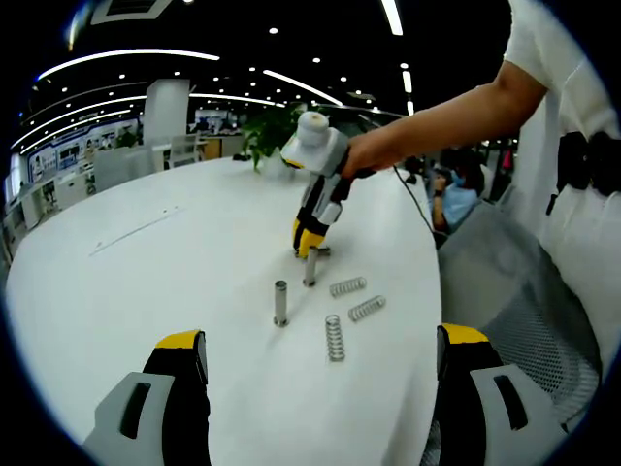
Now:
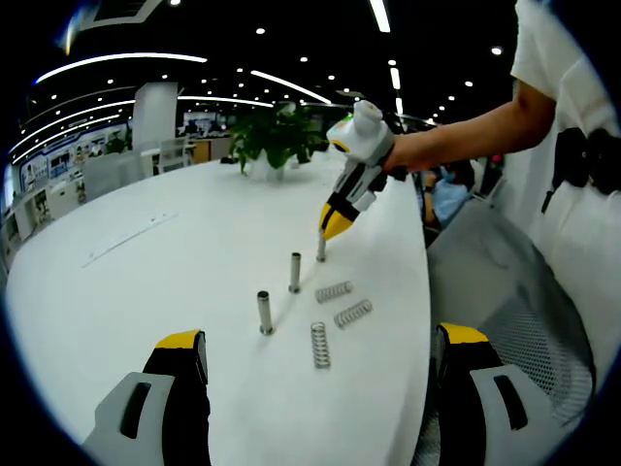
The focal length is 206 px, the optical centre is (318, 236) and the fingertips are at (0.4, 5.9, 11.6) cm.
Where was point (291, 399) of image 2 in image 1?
[303, 392]
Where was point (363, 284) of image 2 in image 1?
[376, 280]
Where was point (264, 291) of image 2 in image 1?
[282, 281]
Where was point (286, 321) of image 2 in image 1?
[300, 314]
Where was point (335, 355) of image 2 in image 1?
[349, 348]
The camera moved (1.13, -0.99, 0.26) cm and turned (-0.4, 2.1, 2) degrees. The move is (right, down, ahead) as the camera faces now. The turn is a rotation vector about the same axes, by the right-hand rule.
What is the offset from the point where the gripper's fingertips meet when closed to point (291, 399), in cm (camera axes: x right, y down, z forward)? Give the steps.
Same point in image 1: (303, 392)
Lens distortion: too large to triangulate
Estimated depth ≈ 14.4 cm
Right of the camera ≈ -2.4 cm
Down from the camera ≈ 15.0 cm
From the fingertips = (right, down, depth) - fingertips = (-2.4, 15.0, 14.4) - (0.4, 5.9, 11.6) = (-2.8, 9.1, 2.8) cm
Would the fingertips close on that exact spot? no
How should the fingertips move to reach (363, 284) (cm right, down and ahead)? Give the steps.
Same point in image 1: (376, 280)
Lens distortion: small
Corrected for the turn = (376, 280) rotated by (0.4, -2.1, -2) degrees = (369, 276)
Shift in y = 276 - 284 = -8 px, too small to triangulate
Estimated depth ≈ 30.2 cm
Right of the camera ≈ 6.9 cm
Down from the camera ≈ 7.4 cm
From the fingertips = (right, down, depth) - fingertips = (6.9, 7.4, 30.2) - (0.4, 5.9, 11.6) = (6.5, 1.5, 18.6) cm
Would the fingertips close on that exact spot? no
